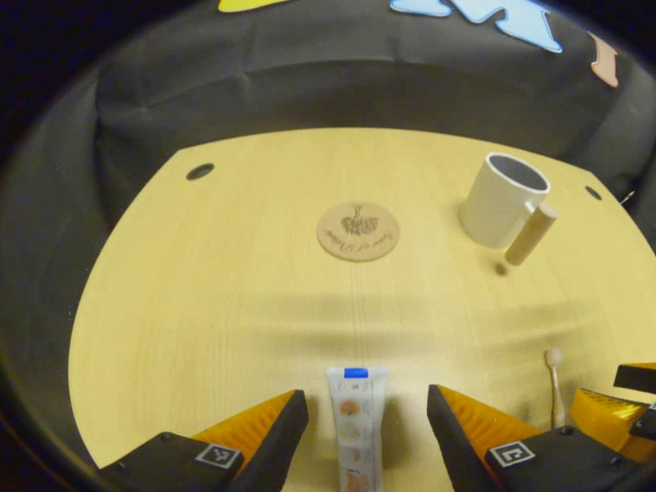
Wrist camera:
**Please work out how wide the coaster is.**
about 9 centimeters

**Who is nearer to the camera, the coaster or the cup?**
the cup

